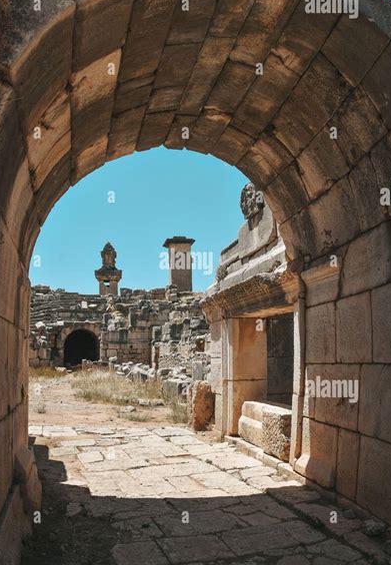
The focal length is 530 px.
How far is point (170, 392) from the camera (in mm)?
12614

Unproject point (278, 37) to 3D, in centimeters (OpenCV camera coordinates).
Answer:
(61, -180, 391)

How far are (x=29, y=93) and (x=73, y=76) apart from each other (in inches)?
27.0

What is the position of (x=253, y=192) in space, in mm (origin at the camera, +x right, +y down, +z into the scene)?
(886, -1384, 8124)

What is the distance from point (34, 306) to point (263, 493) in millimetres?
24893

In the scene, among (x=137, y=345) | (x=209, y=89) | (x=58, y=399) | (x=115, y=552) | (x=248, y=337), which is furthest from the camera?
(x=137, y=345)

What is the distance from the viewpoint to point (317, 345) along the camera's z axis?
5.51 m

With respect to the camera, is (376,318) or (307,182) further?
(307,182)

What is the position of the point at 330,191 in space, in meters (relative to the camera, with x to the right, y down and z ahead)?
(1.29, -0.87, 5.09)

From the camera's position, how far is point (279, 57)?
4.14m

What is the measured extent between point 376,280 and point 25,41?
10.4 ft

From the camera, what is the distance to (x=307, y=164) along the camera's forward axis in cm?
520

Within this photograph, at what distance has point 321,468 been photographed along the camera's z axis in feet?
17.0

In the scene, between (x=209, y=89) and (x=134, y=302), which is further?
(x=134, y=302)

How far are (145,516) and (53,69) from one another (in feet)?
12.2

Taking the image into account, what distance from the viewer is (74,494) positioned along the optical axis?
5.30 metres

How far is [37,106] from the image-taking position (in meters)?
3.27

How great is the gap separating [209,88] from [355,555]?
12.9ft

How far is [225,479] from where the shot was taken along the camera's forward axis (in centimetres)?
594

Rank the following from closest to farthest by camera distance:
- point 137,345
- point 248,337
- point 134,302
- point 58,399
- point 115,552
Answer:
point 115,552, point 248,337, point 58,399, point 137,345, point 134,302

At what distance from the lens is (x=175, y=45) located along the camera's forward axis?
3.97 meters

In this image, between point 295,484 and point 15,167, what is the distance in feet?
13.8

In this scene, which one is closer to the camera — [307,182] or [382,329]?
[382,329]
